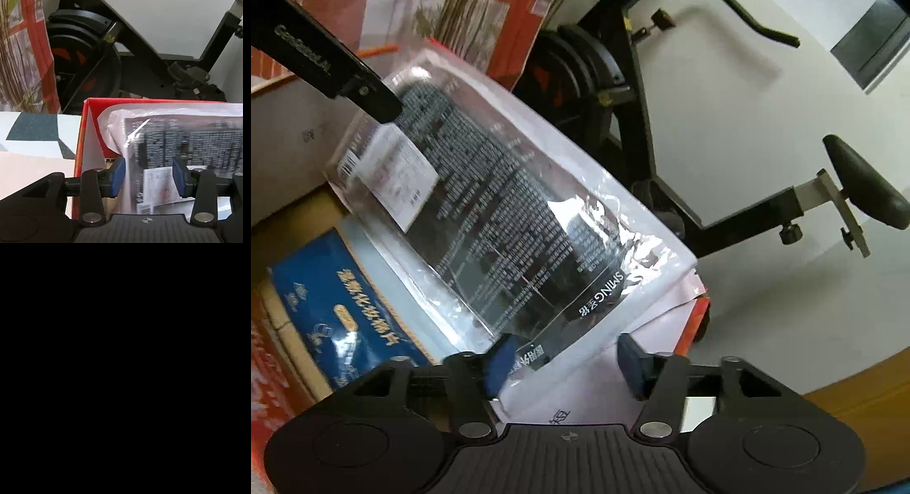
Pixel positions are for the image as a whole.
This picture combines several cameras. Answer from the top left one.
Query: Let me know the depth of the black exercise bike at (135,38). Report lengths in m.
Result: That's 0.644 m.
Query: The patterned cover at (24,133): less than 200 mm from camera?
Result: no
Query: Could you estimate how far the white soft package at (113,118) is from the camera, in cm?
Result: It's 20.0 cm away.
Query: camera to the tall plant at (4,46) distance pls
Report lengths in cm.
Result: The depth is 35.1 cm.
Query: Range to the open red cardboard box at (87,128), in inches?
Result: Estimated at 7.1 in.
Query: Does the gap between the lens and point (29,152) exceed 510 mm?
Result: no
